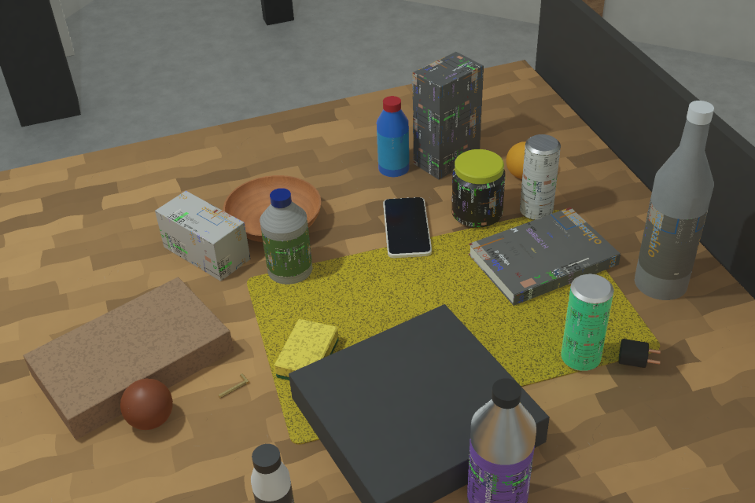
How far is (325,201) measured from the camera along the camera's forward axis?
151.6cm

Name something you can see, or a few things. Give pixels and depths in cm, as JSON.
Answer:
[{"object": "ball", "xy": [146, 404], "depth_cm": 113.0}, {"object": "box", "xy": [127, 354], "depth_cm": 121.5}]

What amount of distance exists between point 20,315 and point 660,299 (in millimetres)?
930

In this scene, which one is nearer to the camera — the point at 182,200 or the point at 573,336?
the point at 573,336

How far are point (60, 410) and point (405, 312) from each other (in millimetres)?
482

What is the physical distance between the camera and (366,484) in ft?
3.395

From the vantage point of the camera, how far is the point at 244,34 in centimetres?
381.1

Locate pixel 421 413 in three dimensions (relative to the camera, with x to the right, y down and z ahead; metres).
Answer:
(0.054, 0.196, 1.109)

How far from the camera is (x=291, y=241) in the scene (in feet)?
4.302

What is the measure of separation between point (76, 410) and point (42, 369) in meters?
0.094

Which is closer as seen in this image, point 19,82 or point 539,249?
point 539,249

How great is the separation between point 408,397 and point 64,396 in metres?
0.439

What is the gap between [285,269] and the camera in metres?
1.343

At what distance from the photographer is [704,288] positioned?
4.360ft

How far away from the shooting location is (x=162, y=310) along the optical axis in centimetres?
127.4

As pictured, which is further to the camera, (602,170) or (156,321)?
(602,170)

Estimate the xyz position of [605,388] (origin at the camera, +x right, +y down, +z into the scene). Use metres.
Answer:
(0.298, 0.180, 1.195)

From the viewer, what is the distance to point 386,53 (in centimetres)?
364.5
